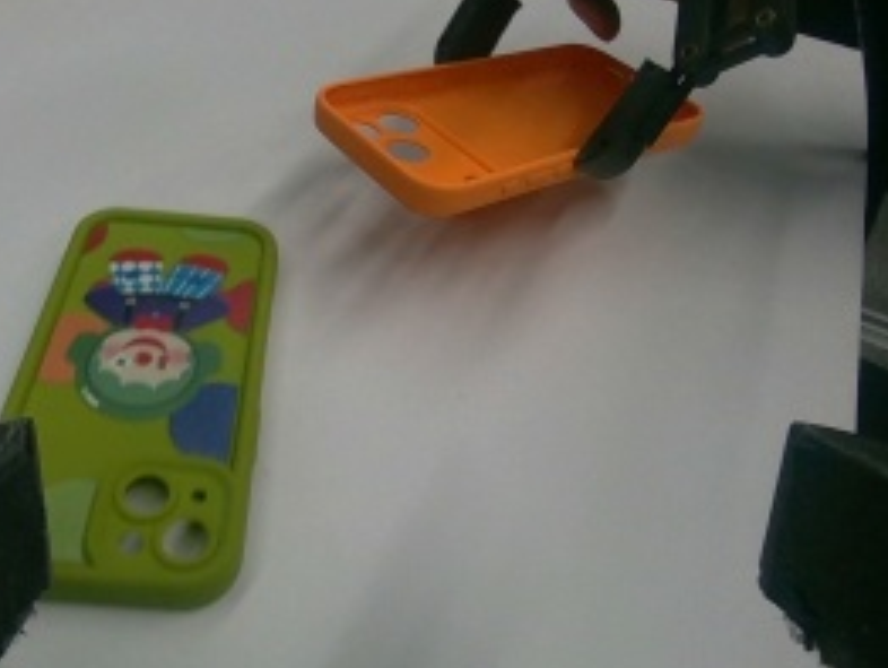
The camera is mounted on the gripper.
**Question:** Left or right: which way does the green phone case at (140, 371) travel to reach the orange case at (466, 133) in this shot?
**Answer:** right

**Question:** Given a 6 centimetres finger opening, is the green phone case at (140, 371) too wide?
**Answer:** yes

**Question:** To get to the green phone case at (140, 371), what vertical direction in the photo does the orange case at (466, 133) need to move in?
**Answer:** down

